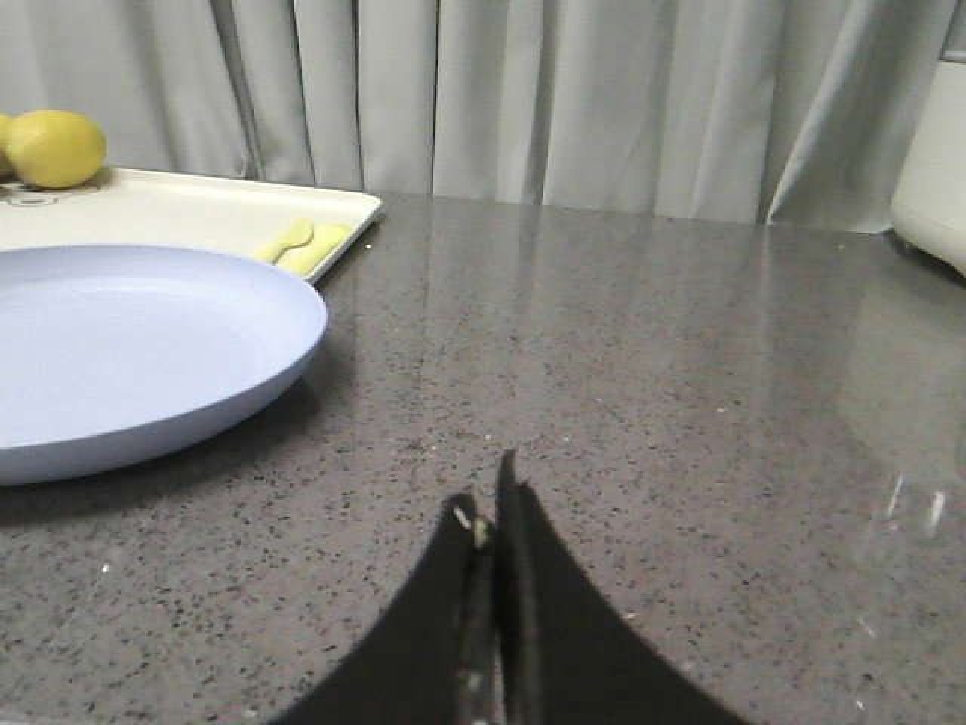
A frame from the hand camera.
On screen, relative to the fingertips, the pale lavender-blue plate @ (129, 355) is higher.
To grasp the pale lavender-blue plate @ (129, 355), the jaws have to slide left.
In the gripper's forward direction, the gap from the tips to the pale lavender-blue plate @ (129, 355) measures 24.6 cm.
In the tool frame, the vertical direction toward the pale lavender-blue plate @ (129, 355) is down.
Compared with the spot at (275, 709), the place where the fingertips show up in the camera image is higher.
